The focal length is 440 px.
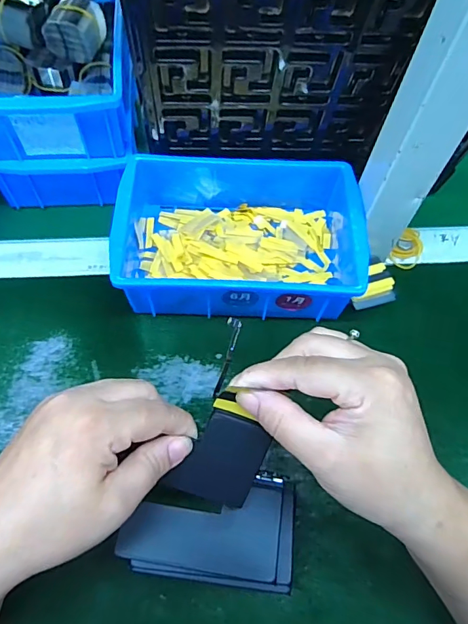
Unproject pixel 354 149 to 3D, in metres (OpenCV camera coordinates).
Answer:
(0.111, -0.149, 0.403)

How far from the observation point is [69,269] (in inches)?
15.90

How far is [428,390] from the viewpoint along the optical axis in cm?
36.8

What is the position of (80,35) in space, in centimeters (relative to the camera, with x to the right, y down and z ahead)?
(-12.7, -22.9, 36.6)

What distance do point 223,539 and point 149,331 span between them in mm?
178

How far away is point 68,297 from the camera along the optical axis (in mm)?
390

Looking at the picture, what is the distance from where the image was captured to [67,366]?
1.183ft

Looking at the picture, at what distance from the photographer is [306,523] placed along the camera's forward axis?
1.026ft

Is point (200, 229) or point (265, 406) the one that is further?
point (200, 229)

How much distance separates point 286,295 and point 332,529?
0.570ft

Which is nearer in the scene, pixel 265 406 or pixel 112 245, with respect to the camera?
pixel 265 406

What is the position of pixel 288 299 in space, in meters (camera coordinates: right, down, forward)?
(0.044, -0.010, 0.357)

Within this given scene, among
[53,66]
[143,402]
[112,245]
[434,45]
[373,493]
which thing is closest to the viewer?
[373,493]

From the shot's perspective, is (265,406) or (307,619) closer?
(265,406)

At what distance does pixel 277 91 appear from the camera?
1.103 feet

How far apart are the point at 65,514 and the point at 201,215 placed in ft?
0.98

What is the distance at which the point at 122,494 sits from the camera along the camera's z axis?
0.21 metres

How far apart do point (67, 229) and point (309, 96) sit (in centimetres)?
29.3

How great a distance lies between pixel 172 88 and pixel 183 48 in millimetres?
35

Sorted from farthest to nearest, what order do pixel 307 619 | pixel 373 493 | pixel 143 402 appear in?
pixel 307 619
pixel 143 402
pixel 373 493

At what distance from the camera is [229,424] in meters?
0.25

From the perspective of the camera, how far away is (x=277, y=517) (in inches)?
10.74

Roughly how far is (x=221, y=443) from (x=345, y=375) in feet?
0.28
